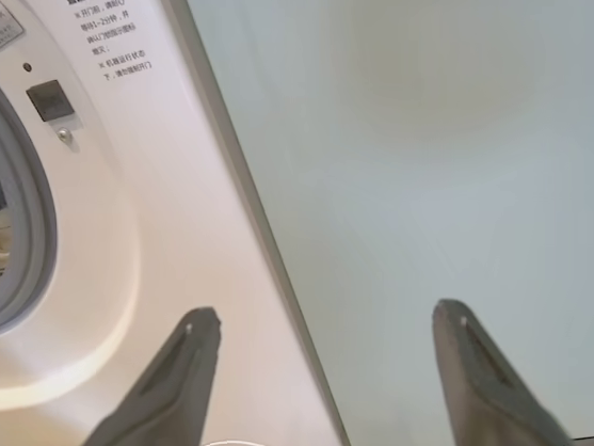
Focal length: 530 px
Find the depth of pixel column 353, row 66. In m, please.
around 0.286 metres
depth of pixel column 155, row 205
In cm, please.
around 34.8 centimetres
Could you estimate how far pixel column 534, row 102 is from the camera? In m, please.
around 0.288 metres
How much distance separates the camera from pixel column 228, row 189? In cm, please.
around 33.7 centimetres
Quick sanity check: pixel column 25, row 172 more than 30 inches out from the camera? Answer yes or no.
no
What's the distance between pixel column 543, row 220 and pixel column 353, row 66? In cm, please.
around 16.0 centimetres
